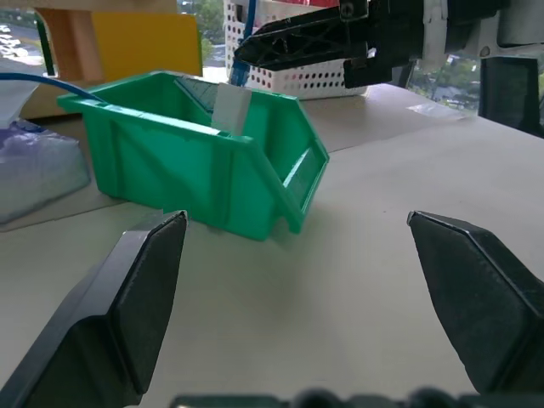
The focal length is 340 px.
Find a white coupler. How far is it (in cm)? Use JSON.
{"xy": [229, 106], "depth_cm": 21.8}
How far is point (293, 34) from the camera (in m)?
0.194
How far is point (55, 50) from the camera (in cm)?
37.5
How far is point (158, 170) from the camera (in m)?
0.236
